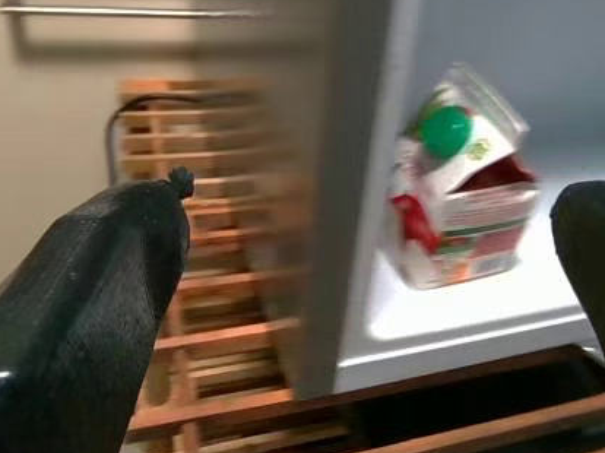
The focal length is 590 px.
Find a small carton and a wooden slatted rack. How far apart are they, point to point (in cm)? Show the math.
Small carton: at (462, 205), depth ≈ 31.7 cm
Wooden slatted rack: at (218, 424), depth ≈ 31.5 cm
Gap in the image plane ≈ 17.7 cm
Depth gap = 31.7 - 31.5 = 0.2 cm
Distance = sqrt(gap in the image plane^2 + depth gap^2) = sqrt(17.7^2 + 0.2^2) = 17.7 cm
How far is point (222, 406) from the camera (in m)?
0.32
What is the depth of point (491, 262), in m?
0.36
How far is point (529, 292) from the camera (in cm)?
36.4
